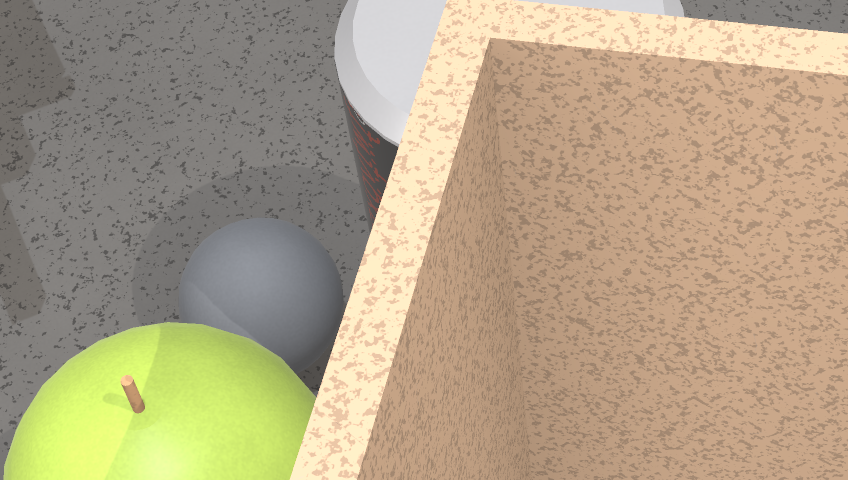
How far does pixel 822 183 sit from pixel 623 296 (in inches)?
1.84

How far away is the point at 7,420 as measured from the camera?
41.0cm

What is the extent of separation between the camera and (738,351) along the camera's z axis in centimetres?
28.4

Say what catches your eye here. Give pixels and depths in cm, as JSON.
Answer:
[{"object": "ball", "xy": [265, 288], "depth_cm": 38.0}]

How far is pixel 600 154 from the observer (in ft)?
0.824

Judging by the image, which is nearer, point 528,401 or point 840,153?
point 840,153

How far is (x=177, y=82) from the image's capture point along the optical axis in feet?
1.559

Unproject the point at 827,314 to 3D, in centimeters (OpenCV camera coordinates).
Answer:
(6.6, 1.2, 26.9)

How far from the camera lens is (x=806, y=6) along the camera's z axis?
1.539 feet

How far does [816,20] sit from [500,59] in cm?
24.9

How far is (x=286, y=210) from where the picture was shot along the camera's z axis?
442mm

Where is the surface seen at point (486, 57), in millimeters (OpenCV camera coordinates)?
(9, -26, 236)

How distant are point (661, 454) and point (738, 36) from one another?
0.362 ft

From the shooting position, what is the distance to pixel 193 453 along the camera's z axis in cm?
32.3

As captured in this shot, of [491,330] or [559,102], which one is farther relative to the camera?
[491,330]

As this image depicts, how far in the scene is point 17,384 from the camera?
41.6 cm

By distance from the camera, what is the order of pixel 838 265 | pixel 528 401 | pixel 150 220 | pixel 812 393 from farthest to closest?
pixel 150 220
pixel 528 401
pixel 812 393
pixel 838 265

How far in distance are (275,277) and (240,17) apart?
0.435 feet
